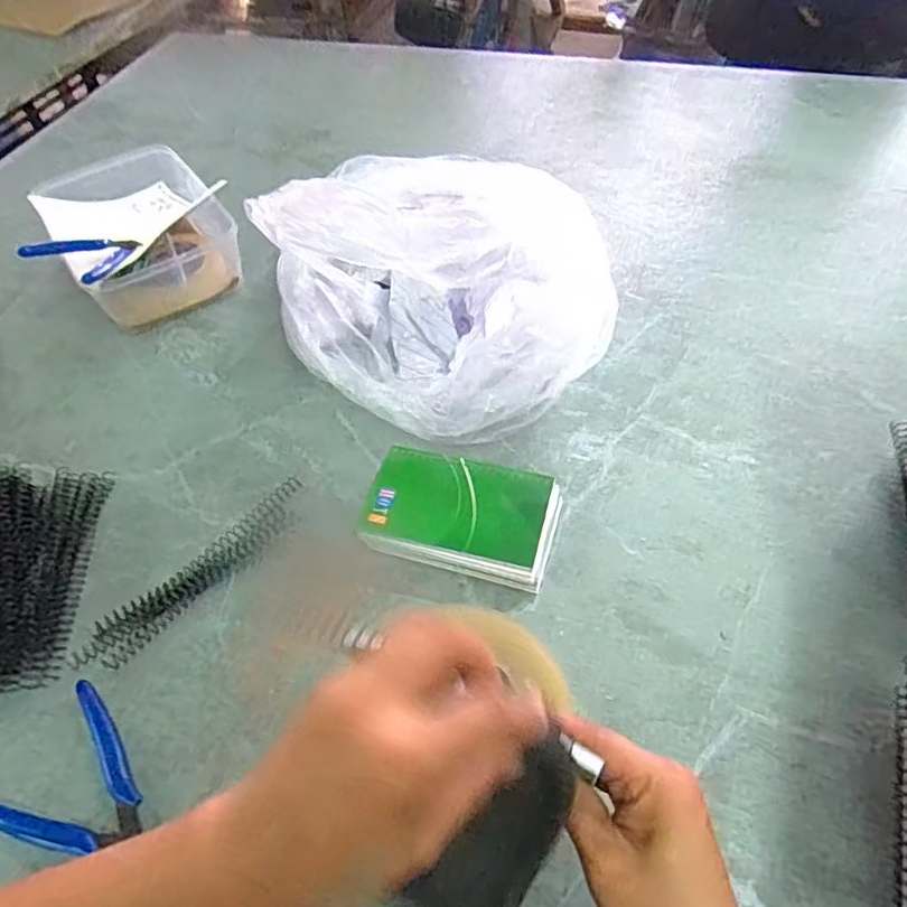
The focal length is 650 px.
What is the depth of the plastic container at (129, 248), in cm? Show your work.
Endpoints: (17, 250), (239, 250)
Real size ≈ 24.0 cm
Apparent size = 239 - 17 = 222 px
Distance = focal length · real size / apparent size = 650 · 24.0 / 222 = 70.3 cm
